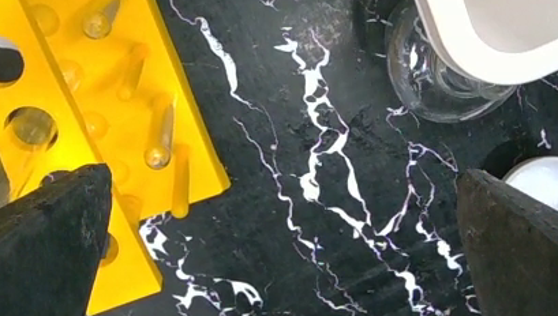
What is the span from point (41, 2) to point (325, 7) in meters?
0.15

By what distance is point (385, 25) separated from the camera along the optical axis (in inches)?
13.50

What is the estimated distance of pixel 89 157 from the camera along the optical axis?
0.26 meters

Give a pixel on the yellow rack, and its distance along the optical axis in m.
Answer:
(51,7), 0.302 m

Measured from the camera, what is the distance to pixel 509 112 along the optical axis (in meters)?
0.38

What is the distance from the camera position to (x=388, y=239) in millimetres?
409

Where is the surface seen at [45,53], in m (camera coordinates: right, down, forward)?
(-0.095, -0.043, 0.238)

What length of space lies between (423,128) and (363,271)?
0.368 ft

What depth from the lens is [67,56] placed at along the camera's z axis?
310 millimetres

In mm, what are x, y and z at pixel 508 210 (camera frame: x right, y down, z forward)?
(45, 10, 115)

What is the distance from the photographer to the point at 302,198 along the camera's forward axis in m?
0.39

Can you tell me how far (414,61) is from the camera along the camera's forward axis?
0.35m

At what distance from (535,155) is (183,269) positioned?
248mm

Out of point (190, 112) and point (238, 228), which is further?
point (238, 228)

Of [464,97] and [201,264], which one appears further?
[201,264]

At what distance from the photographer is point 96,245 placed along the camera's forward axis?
0.14 metres

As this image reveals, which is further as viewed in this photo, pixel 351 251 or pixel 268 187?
pixel 351 251

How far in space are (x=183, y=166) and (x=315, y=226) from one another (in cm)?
11.3
